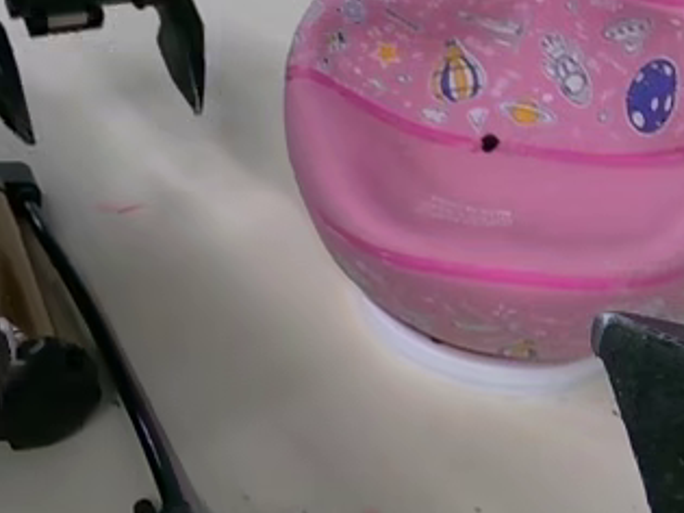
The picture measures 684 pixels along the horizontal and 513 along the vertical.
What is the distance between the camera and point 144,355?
1.037 feet

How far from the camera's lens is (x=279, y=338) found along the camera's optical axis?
330mm

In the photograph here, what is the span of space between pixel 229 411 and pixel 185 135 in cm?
20.0

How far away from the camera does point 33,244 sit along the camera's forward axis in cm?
33.7

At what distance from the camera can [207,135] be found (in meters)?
0.45

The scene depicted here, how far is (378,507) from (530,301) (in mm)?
80

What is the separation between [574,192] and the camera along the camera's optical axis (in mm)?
283

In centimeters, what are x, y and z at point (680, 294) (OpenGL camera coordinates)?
(10.0, -1.2, -26.6)

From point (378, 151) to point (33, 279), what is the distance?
0.14 metres

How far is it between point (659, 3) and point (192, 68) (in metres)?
0.20

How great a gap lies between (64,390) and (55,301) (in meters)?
0.04

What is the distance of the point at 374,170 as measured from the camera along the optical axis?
0.986ft

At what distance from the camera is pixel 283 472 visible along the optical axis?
27.8cm

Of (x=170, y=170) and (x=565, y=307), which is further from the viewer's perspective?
(x=170, y=170)

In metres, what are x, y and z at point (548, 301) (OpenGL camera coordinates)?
(0.062, -0.014, -0.269)

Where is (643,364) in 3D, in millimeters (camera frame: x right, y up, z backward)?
(33, -12, -98)

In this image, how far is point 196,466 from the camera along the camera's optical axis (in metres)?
0.28

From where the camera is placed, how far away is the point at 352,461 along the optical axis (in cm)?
28.4

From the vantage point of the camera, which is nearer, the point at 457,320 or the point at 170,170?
the point at 457,320

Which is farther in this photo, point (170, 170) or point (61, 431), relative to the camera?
point (170, 170)
